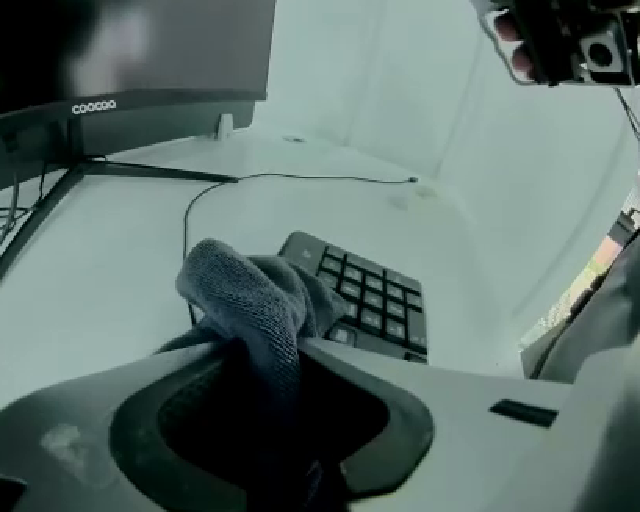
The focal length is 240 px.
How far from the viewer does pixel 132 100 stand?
158mm

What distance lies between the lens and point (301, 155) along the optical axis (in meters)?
0.490

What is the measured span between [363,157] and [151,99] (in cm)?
55.3

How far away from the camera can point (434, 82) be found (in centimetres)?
53.0

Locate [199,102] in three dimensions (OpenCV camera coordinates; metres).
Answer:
(-0.151, -0.203, 0.243)

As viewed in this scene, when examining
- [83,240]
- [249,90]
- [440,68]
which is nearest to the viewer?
[83,240]

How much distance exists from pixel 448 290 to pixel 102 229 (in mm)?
373

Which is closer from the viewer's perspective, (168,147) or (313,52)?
(168,147)

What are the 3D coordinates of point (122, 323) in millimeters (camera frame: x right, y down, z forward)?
(-128, 50, 122)

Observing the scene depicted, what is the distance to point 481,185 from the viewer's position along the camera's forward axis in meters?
0.631

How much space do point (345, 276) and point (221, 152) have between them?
13.69 inches

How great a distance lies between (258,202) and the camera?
288mm

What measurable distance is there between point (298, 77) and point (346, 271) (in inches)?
27.71

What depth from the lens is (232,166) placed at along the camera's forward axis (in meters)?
0.351

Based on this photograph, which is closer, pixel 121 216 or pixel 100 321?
pixel 100 321

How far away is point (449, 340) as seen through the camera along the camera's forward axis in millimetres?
213

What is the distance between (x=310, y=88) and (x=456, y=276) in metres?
0.655

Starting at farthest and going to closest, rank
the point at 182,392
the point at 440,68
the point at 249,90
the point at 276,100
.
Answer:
1. the point at 276,100
2. the point at 440,68
3. the point at 249,90
4. the point at 182,392

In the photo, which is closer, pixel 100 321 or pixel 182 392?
pixel 182 392

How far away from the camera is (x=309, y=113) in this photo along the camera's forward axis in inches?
26.28

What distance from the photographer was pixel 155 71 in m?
0.163

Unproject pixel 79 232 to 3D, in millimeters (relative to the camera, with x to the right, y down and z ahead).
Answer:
(-224, -15, 150)

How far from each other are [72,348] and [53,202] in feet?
0.573
